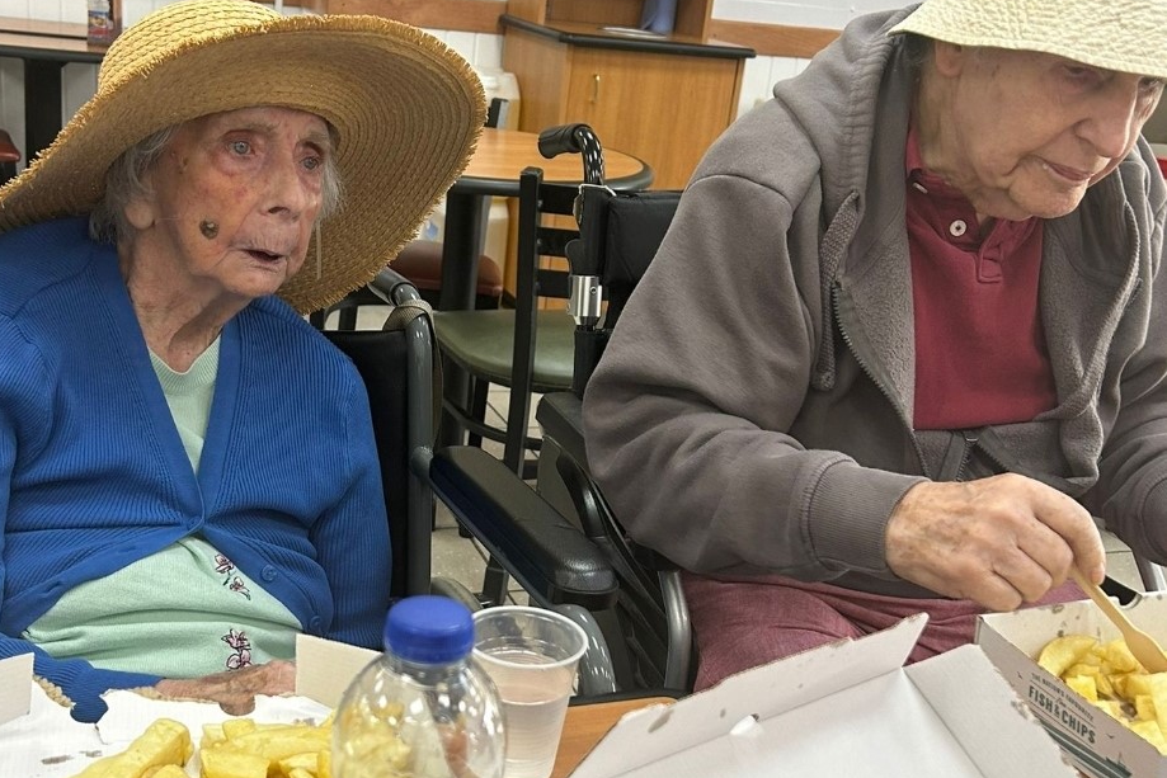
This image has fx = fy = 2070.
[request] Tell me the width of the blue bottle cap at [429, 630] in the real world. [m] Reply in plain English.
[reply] The blue bottle cap at [429, 630] is approximately 0.027 m in width.
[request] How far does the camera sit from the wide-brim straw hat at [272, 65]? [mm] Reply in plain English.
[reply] From the lens, the wide-brim straw hat at [272, 65] is about 1329 mm away.
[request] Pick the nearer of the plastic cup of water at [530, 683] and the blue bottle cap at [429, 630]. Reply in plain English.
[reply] Of the plastic cup of water at [530, 683] and the blue bottle cap at [429, 630], the shallower in depth is the blue bottle cap.
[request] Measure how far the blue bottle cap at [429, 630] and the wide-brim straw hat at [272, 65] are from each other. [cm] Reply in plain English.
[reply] The direct distance between the blue bottle cap at [429, 630] and the wide-brim straw hat at [272, 65] works out to 60.5 cm.
